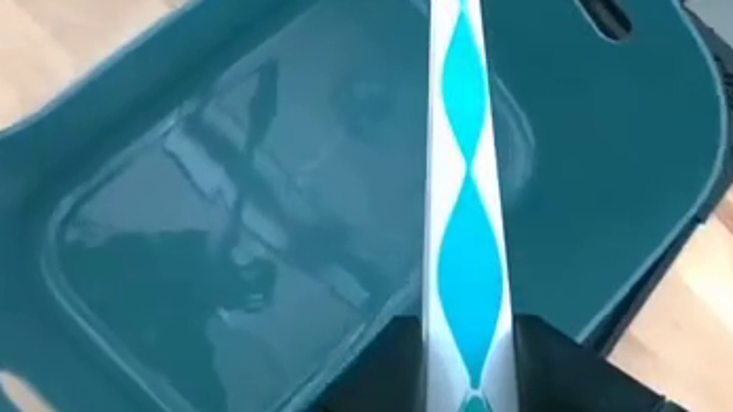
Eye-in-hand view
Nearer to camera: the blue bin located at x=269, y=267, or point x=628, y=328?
blue bin located at x=269, y=267
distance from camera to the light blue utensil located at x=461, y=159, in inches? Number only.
4.9
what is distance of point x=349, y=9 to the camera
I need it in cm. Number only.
34.1
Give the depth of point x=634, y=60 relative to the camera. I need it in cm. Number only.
28.1
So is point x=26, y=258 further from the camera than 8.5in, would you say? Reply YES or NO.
YES
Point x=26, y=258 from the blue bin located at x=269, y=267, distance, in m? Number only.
0.103
